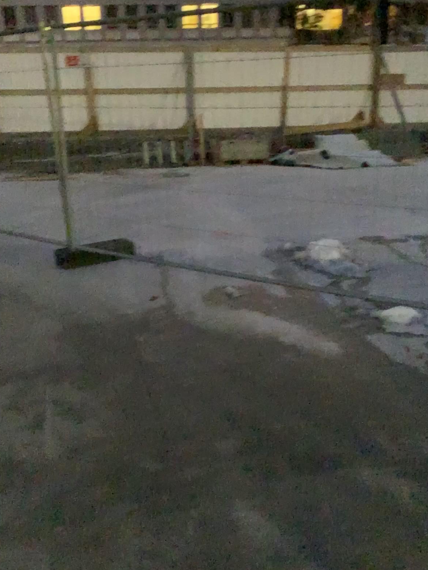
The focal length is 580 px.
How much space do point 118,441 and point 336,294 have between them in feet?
6.98

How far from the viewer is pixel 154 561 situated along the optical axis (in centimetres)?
190

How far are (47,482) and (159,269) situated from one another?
2.68 m

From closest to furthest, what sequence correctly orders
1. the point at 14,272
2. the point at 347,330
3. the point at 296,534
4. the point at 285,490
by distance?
the point at 296,534
the point at 285,490
the point at 347,330
the point at 14,272

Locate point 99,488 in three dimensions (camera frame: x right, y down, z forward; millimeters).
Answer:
(-448, 795, 2254)

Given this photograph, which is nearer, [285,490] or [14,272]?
[285,490]

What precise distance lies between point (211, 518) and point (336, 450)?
67 centimetres

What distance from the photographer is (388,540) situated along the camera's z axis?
1966mm

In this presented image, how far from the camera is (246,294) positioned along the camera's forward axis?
425cm

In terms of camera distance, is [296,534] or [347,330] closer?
[296,534]

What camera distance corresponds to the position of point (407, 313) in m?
3.78

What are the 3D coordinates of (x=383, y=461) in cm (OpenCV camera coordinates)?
(70, 73, 238)

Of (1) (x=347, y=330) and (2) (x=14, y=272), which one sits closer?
(1) (x=347, y=330)

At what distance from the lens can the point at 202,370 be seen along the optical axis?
124 inches

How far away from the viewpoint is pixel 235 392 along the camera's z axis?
9.62ft

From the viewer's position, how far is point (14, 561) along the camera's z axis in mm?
1917

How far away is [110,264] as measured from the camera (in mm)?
4929

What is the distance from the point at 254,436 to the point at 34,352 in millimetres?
1545

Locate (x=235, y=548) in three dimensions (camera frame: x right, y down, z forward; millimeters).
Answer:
(74, 893, 1953)

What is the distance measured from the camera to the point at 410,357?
128 inches

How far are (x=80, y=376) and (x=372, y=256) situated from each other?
280cm

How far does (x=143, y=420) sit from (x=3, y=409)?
71 cm

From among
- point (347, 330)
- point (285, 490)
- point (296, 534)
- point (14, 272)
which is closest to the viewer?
point (296, 534)
